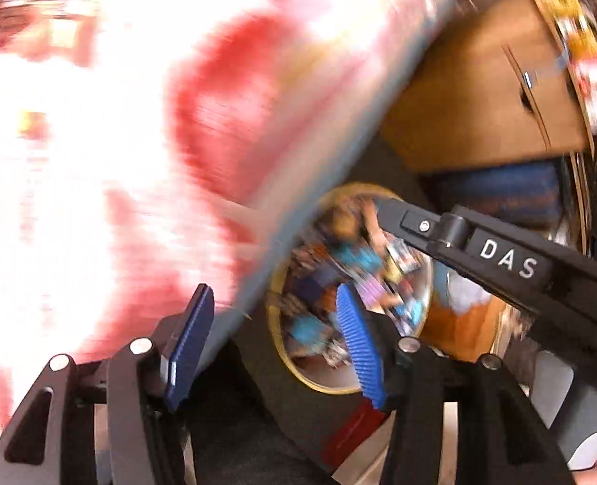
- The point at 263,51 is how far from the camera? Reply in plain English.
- The point at 263,51 has a depth from the camera of 12 cm.
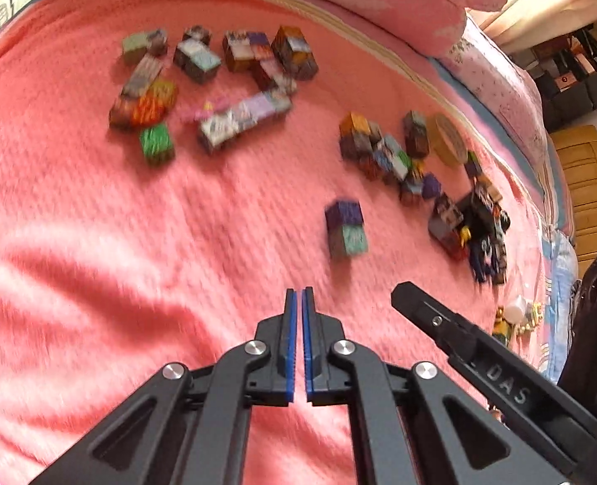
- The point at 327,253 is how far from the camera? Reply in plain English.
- The point at 327,253 has a depth from the camera of 20 cm.
